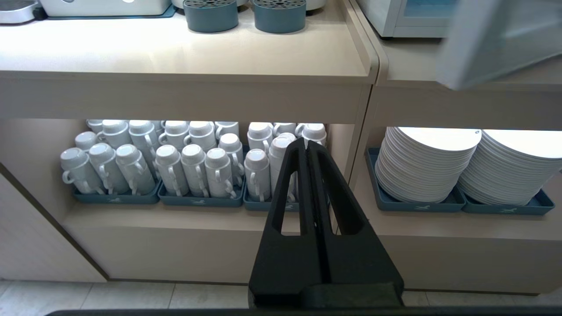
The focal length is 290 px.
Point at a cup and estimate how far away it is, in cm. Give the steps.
Pixel: (79, 174)
Opposite edges: (66, 150), (88, 193)
Size in the image = sqrt((88 - 66)^2 + (193 - 150)^2) = 48 px
Actual size ≈ 14.3 cm
Depth = focal length * actual size / size in the image = 290 * 14.3 / 48 = 86.4 cm
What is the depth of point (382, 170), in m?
0.922
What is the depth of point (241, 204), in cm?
90.8
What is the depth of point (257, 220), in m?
0.879
